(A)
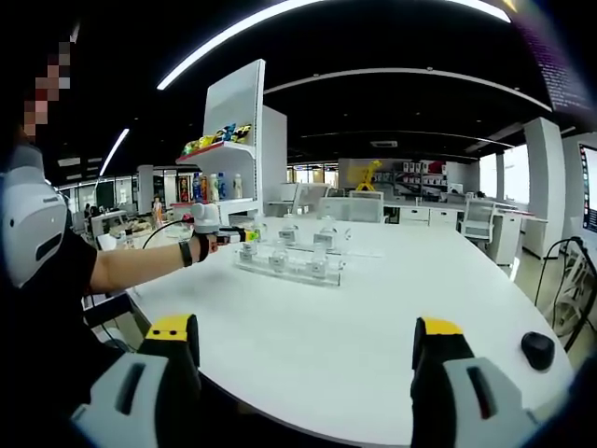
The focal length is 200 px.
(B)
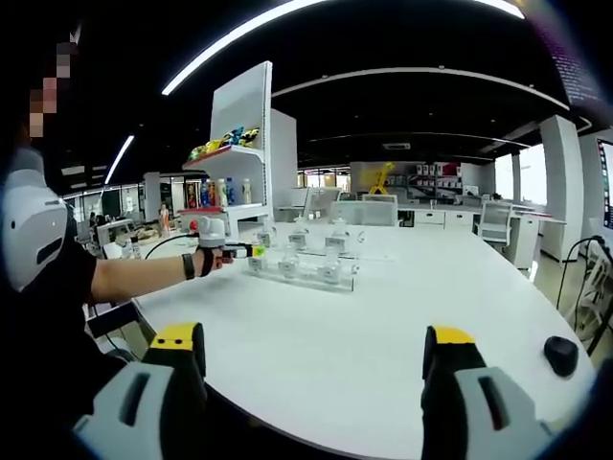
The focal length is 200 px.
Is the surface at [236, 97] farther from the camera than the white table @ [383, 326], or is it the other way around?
The surface at [236, 97].

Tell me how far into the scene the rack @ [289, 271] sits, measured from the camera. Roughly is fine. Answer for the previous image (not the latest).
0.51 m.

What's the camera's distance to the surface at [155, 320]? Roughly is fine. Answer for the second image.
0.30 m.

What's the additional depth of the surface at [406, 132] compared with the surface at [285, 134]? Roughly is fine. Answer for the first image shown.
0.58 m.

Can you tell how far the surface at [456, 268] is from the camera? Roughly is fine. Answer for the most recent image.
0.51 m.

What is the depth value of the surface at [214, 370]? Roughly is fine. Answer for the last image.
0.21 m.

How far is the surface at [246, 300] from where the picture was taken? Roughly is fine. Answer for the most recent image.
0.42 m.

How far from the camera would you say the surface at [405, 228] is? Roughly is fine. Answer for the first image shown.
1.08 m.

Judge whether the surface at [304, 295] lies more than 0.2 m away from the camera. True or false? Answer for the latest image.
True.

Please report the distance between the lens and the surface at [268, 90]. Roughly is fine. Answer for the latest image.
1.24 m.

